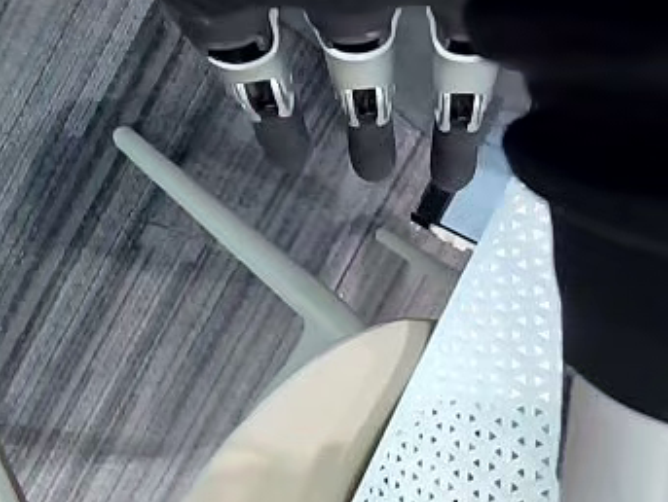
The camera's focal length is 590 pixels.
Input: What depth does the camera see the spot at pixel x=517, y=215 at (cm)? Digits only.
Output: 30.7
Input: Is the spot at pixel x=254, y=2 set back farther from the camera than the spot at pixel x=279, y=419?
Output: No.
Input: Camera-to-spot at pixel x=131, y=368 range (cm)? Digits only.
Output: 79.2
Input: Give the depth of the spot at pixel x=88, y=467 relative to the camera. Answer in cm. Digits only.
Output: 81.1
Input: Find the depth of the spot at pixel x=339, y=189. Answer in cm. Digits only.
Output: 88.5
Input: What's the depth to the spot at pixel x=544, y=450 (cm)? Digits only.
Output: 28.1
